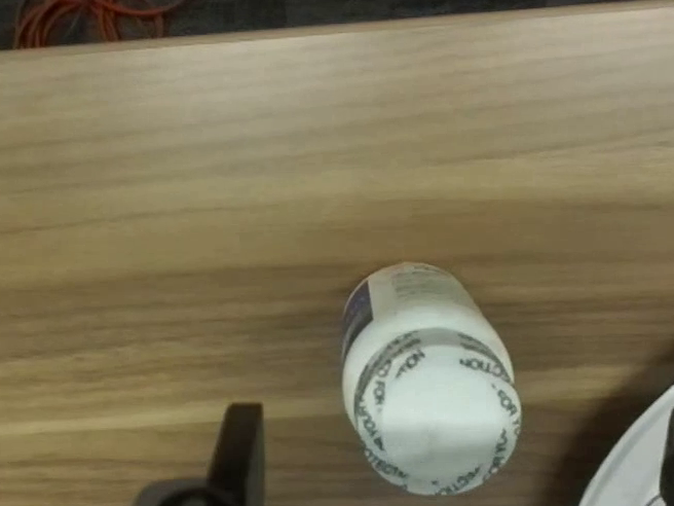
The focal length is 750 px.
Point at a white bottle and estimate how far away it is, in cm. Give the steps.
Position in the image: (435, 394)
Endpoints: (344, 407), (507, 352)
Apparent span = √((507 - 344)² + (407 - 352)²) = 172 px
Actual span ≈ 4.3 cm
Depth = focal length · actual span / apparent span = 750 · 4.3 / 172 = 18.8 cm
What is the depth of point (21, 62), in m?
0.239
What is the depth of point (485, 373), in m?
0.177
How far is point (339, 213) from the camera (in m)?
0.251
